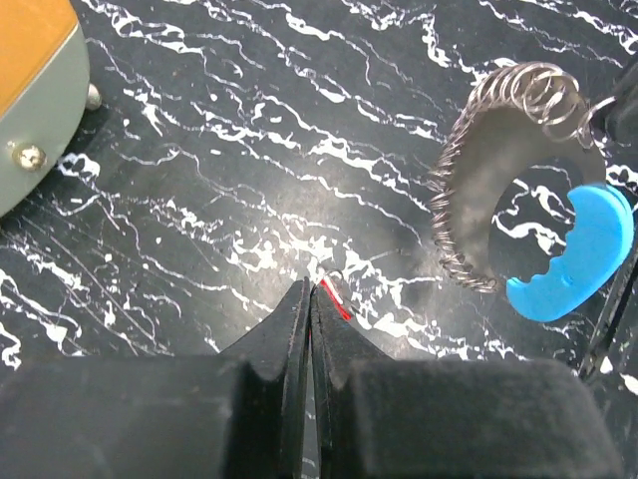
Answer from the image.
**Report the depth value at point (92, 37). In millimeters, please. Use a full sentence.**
In camera coordinates, point (92, 37) has a depth of 403 mm.

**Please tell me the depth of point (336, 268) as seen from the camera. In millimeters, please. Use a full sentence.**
Measured from the camera, point (336, 268) is 374 mm away.

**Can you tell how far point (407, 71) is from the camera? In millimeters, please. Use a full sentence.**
The depth of point (407, 71) is 414 mm.

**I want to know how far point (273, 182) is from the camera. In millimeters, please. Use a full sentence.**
Point (273, 182) appears at a camera distance of 386 mm.

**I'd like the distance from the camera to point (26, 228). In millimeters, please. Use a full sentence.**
Point (26, 228) is at a depth of 366 mm.

